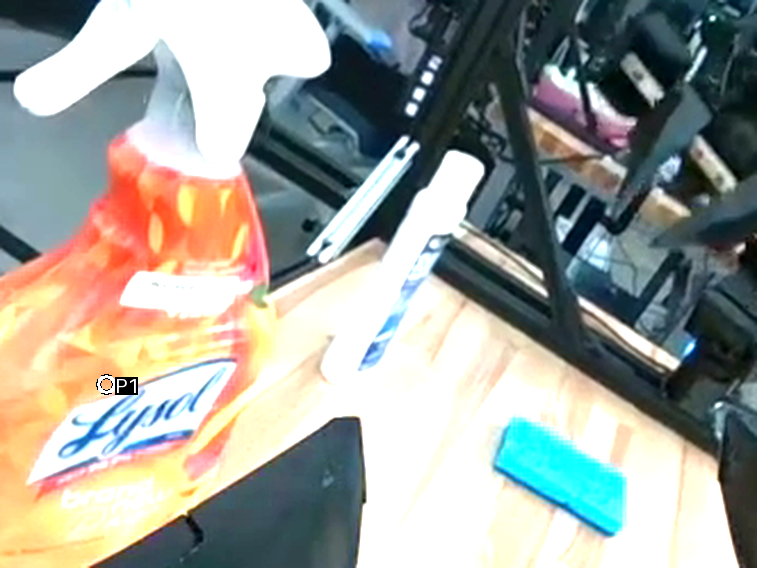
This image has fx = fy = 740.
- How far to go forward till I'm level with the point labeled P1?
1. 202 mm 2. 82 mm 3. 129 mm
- 3
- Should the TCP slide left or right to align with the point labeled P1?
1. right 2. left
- 2
